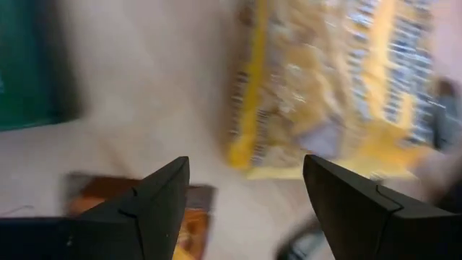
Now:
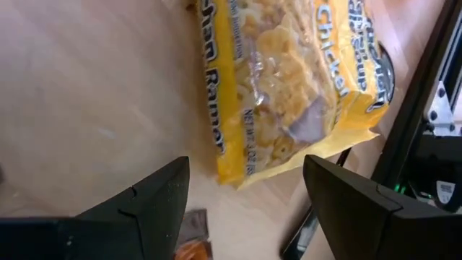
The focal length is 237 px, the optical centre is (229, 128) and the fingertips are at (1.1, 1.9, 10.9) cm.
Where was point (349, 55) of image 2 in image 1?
[381, 83]
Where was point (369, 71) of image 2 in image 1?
[408, 105]
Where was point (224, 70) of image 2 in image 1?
[252, 74]
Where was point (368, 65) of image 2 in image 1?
[409, 99]
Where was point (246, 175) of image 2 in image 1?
[252, 165]
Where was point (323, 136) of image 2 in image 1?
[339, 154]
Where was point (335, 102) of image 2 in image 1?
[355, 125]
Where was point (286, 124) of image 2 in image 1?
[297, 132]
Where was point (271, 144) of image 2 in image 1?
[279, 146]
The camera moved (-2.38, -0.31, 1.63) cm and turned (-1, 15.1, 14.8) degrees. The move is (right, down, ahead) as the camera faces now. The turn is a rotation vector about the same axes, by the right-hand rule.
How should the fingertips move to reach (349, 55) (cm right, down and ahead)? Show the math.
In image 1: (381, 83)
Lens distortion: small
With the camera's turn undone = (381, 83) rotated by (1, -15.1, -14.8) degrees = (291, 58)
Disparity in x = 291 − 349 = -58 px
Pixels from centre = 291 − 229 = 62 px
Depth = (focal length × move right − pixels from centre × move ahead) ÷ disparity = (237 × (-2.38) − 62 × 1.63) ÷ (-58) = (-564.06 − 101.06) ÷ (-58) = -665.12 ÷ (-58) = 11.5 cm
Right of the camera = (x − centre x) × depth ÷ focal length = (349 − 229) × 11.5 ÷ 237 = 5.8 cm
Down from the camera = (y − centre y) × depth ÷ focal length = (55 − 128) × 11.5 ÷ 237 = -3.5 cm
Offset = (right, down, depth) − fingertips = (5.8, -3.5, 11.5) − (1.1, 1.9, 10.9) = (4.7, -5.4, 0.6) cm
Would the fingertips close on that exact spot? no
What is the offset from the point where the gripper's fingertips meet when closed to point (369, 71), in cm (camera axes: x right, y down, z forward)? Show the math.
In image 1: (408, 105)
Lens distortion: small
With the camera's turn undone = (408, 105) rotated by (1, -15.1, -14.8) degrees = (315, 73)
Disparity in x = 315 − 369 = -54 px
Pixels from centre = 315 − 229 = 86 px
Depth = (focal length × move right − pixels from centre × move ahead) ÷ disparity = (237 × (-2.38) − 86 × 1.63) ÷ (-54) = (-564.06 − 140.18) ÷ (-54) = -704.24 ÷ (-54) = 13.0 cm
Right of the camera = (x − centre x) × depth ÷ focal length = (369 − 229) × 13.0 ÷ 237 = 7.7 cm
Down from the camera = (y − centre y) × depth ÷ focal length = (71 − 128) × 13.0 ÷ 237 = -3.1 cm
Offset = (right, down, depth) − fingertips = (7.7, -3.1, 13.0) − (1.1, 1.9, 10.9) = (6.6, -5.0, 2.1) cm
Would the fingertips close on that exact spot? no
